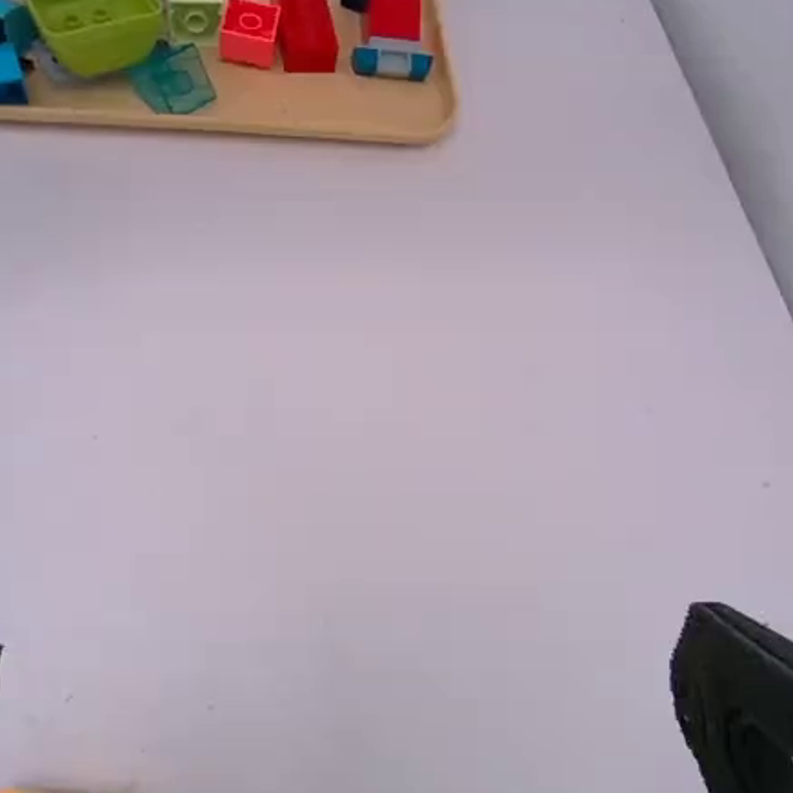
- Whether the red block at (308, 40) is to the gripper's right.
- no
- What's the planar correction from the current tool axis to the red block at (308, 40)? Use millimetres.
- 20 millimetres to the left; 74 millimetres up
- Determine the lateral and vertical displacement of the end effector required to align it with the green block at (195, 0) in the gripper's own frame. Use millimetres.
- 83 millimetres to the left; 94 millimetres up
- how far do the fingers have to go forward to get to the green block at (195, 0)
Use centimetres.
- ~38.9 centimetres
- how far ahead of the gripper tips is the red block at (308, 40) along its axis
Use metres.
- ~0.400 metres
